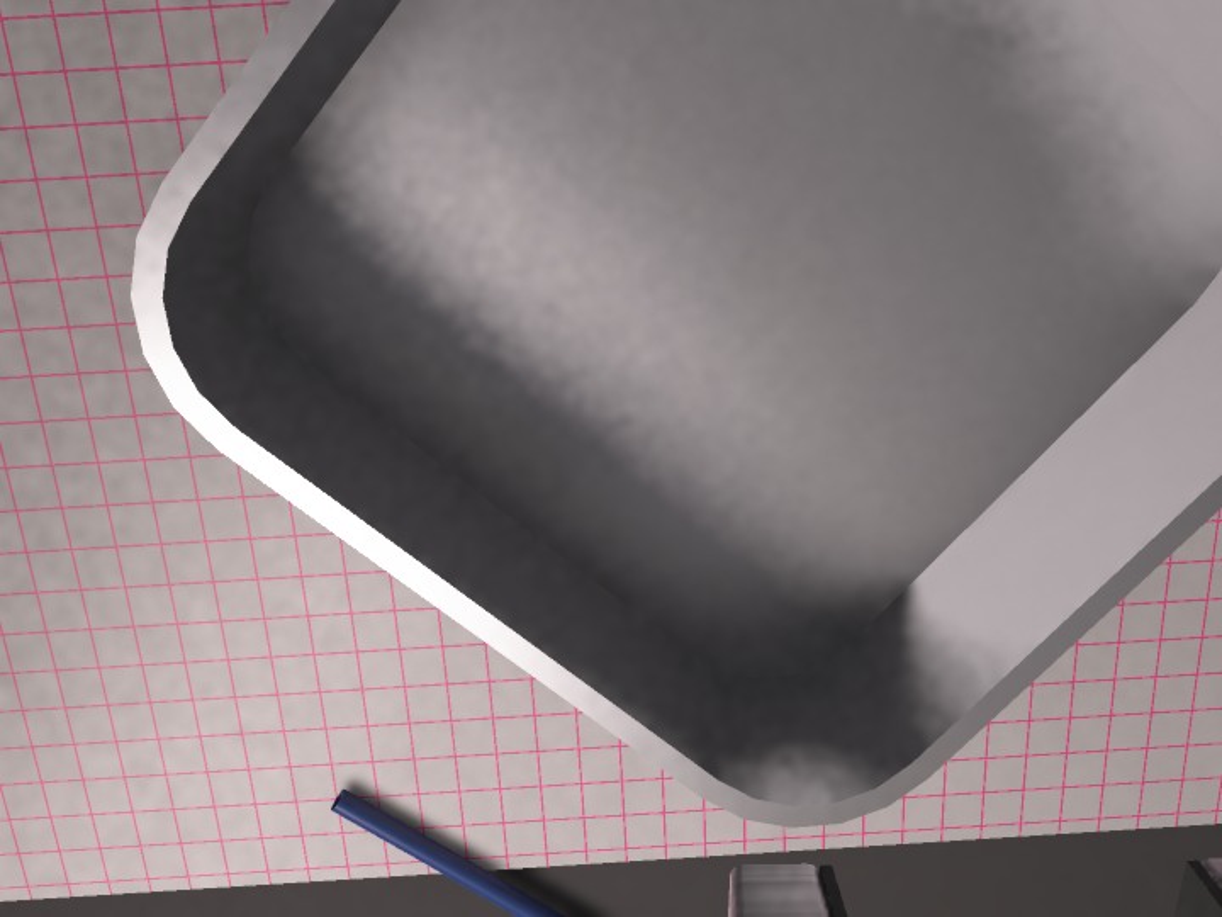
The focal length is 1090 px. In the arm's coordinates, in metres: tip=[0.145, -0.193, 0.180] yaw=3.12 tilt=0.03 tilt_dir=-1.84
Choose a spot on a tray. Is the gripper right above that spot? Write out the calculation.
Tray: pixel (723, 345)
Spot straight below the gripper: (744, 409)
Offset right in the picture ≈ -0.004 m
Offset up in the picture ≈ 0.013 m
Picture right, in the arm's axes = (cos(yaw), sin(yaw)) = (cos(3.12), sin(3.12)) = (-1.000, 0.022)
Picture up, in the arm's axes = (-sin(yaw), cos(yaw)) = (-0.022, -1.000)
Move = offset right × picture right + offset up × picture up = -0.004 × (-1.000, 0.022) + 0.013 × (-0.022, -1.000) = (0.004, -0.013) m
Goal = tip + move = (0.145, -0.193) + (0.004, -0.013) = (0.149, -0.206) m
Distance to move = √(0.004² + (-0.013)²) = 0.014 m
Lined up (within 0.02 m)? 0.014 < 0.02, so yes
